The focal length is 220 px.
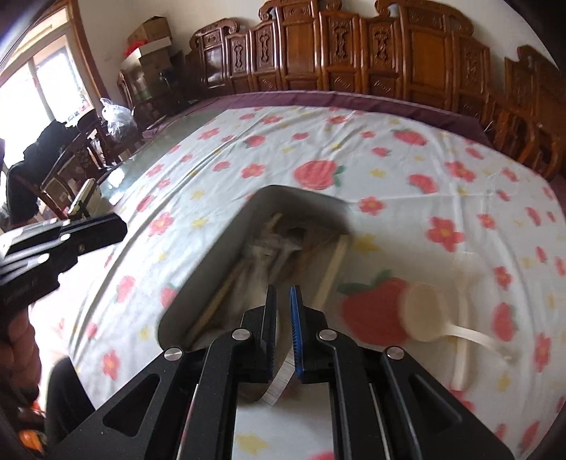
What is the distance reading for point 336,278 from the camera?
8.64 inches

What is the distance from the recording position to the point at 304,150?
1.255ft

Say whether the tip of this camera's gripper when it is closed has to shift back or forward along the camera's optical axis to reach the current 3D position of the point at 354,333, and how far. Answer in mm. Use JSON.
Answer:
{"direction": "forward", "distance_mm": 52}

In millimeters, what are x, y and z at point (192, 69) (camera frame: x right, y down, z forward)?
(-733, -1388, 1268)

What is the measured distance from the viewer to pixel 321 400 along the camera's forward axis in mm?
149

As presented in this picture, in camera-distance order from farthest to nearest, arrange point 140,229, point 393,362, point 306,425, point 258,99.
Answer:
point 258,99 → point 140,229 → point 306,425 → point 393,362

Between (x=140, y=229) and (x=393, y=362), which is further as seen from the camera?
(x=140, y=229)

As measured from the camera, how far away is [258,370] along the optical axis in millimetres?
67

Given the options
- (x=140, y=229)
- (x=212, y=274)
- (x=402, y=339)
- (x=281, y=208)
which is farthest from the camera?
(x=140, y=229)

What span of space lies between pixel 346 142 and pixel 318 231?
23.2 centimetres

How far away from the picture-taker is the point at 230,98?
1181 millimetres

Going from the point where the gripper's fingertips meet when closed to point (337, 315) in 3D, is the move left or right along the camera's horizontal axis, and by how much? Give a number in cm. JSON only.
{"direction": "right", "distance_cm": 5.2}

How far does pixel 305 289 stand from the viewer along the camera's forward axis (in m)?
0.218

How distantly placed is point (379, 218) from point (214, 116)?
65.3 cm

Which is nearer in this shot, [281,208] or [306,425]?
[306,425]

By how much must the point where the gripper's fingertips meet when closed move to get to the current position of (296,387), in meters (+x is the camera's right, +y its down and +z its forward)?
(0.012, 0.095, 0.031)

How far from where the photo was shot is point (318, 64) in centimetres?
89.7

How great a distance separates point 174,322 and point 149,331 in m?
0.077

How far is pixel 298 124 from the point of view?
463 mm

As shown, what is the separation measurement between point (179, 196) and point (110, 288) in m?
0.209

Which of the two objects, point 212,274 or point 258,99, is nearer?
point 212,274

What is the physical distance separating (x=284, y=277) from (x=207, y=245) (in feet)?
0.393

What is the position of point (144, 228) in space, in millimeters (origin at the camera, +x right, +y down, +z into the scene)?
(-245, -19, 335)

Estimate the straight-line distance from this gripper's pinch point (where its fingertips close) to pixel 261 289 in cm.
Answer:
8.2

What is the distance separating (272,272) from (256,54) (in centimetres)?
144.4

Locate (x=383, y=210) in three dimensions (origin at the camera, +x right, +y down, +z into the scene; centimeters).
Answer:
(13.4, -3.7, 26.2)

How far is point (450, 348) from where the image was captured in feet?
0.476
